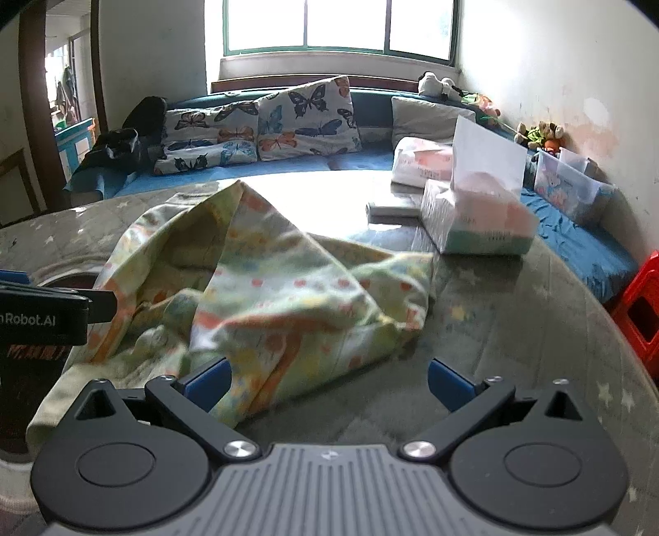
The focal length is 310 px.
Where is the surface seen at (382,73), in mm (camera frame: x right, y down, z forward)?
(441, -1764, 2089)

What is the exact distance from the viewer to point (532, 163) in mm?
1337

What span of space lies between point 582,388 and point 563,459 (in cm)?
21.6

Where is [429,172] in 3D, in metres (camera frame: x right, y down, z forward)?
(0.152, -0.170, 0.424)

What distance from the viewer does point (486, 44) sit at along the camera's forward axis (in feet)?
5.34

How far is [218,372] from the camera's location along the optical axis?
112 mm

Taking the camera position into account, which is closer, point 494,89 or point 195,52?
point 195,52

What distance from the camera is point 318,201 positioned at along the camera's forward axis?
0.40m

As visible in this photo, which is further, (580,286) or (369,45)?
(369,45)

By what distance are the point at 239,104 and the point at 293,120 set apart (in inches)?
13.24

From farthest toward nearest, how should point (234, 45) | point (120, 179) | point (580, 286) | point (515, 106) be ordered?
point (234, 45)
point (515, 106)
point (120, 179)
point (580, 286)

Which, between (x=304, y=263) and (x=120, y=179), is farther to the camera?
(x=120, y=179)

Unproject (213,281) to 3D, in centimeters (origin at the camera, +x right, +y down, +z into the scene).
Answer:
(-8.6, -0.2, 21.4)

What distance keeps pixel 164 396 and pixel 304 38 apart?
9.189 feet

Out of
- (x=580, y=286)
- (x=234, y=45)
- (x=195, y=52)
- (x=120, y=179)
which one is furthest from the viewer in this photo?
(x=234, y=45)

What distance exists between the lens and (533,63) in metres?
1.26

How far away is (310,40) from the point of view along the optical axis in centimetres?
196.0

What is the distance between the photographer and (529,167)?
4.489ft

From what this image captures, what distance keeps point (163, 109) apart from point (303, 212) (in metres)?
1.68

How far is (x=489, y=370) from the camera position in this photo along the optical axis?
0.654ft

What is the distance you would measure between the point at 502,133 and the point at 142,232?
7.029ft

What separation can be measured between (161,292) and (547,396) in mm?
278

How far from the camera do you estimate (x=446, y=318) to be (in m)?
0.24
